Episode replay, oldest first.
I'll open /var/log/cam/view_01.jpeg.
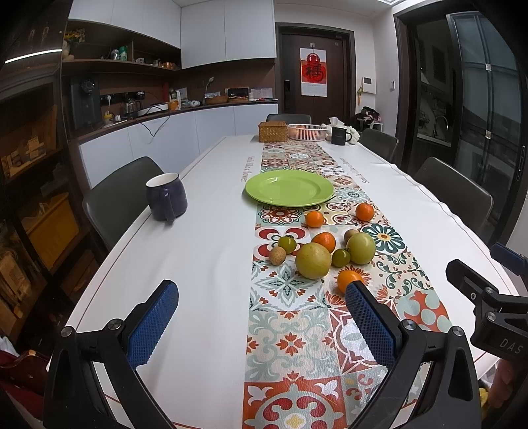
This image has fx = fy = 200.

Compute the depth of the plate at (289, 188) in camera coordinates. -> Close to 51.1 centimeters.
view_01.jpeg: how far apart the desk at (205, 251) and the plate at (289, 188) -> About 28.2 centimeters apart.
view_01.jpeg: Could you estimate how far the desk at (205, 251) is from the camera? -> It's roughly 32.9 centimeters from the lens.
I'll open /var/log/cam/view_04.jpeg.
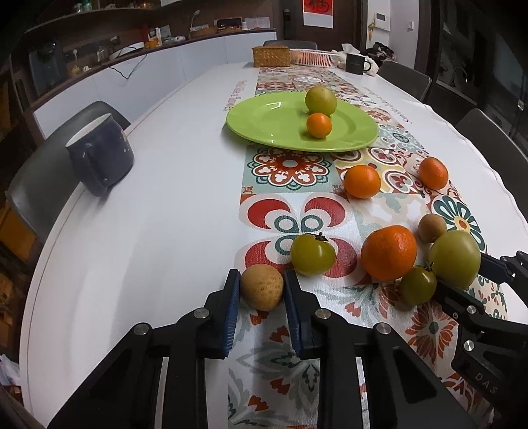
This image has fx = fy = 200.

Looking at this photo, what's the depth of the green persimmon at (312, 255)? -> The green persimmon at (312, 255) sits about 11.8 centimeters away.
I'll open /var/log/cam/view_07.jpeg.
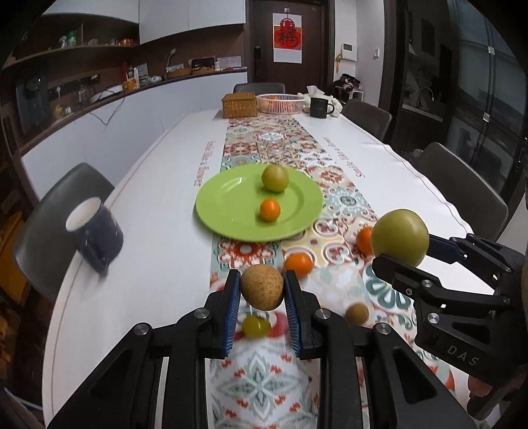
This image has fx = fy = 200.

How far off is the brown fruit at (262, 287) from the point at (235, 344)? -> My estimate is 13.3 centimeters.
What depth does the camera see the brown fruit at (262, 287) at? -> Roughly 9.8 centimeters.
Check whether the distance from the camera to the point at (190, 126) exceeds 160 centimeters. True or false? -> False.
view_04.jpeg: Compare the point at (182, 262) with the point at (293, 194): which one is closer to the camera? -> I'd say the point at (182, 262).
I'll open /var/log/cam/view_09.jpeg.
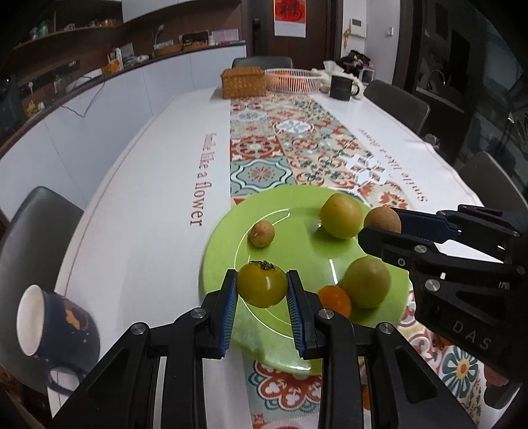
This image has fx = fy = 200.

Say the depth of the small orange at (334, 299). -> I'd estimate 15.0 centimeters.
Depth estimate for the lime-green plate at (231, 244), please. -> Looks like 21.0 centimeters.
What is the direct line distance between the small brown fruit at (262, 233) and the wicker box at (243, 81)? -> 62.2 centimeters or so.
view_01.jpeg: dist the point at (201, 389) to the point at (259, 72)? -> Close to 251.4 centimeters.
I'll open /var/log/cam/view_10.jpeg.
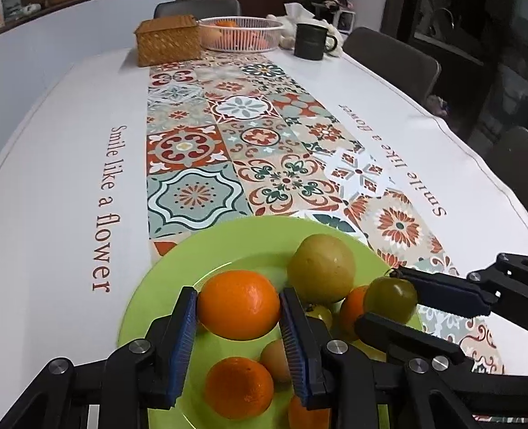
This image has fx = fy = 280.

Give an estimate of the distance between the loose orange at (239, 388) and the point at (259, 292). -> About 6.6 centimeters apart.
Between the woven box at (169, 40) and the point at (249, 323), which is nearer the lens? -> The point at (249, 323), I think.
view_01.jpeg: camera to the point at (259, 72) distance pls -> Looks like 182.3 centimeters.
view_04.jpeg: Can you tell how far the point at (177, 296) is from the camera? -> Estimated at 12.8 centimeters.
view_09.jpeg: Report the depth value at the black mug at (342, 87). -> The camera is 58.4 centimeters from the black mug at (342, 87).
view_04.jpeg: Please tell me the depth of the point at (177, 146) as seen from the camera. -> About 25.7 centimeters.
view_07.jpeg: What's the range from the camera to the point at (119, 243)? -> 27.5 centimeters, roughly.
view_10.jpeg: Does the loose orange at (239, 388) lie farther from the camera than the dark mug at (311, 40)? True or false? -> False.
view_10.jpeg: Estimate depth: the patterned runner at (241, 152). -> The camera is 33.0 centimeters from the patterned runner at (241, 152).
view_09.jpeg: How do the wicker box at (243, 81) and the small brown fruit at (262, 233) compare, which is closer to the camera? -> The small brown fruit is closer.
